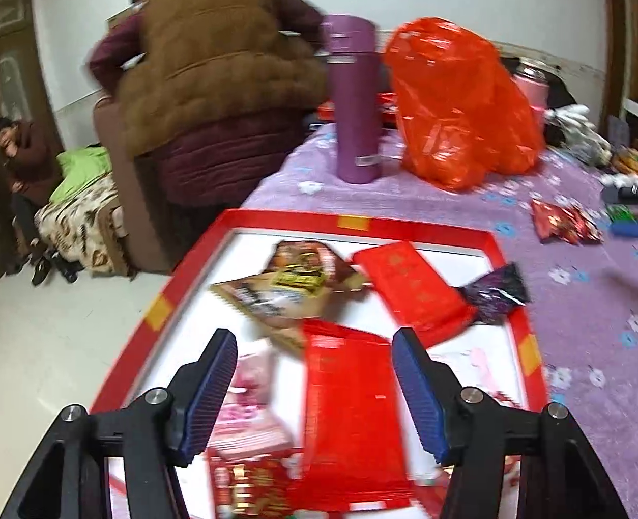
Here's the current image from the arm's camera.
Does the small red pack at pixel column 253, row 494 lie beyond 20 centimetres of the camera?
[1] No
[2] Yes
[1]
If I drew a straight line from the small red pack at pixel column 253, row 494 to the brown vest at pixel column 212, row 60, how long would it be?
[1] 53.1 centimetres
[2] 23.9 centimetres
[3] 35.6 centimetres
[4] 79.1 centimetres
[4]
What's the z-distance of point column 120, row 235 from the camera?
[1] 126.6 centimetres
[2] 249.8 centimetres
[1]
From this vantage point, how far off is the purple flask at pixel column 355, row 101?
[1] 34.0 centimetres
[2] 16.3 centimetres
[1]
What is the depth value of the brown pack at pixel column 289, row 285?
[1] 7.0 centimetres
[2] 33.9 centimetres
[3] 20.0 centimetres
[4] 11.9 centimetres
[3]
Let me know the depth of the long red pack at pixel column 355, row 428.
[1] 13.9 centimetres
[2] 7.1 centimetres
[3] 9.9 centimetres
[1]
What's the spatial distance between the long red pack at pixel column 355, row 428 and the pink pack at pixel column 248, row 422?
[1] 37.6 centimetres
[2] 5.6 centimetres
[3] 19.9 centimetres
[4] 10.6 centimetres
[2]
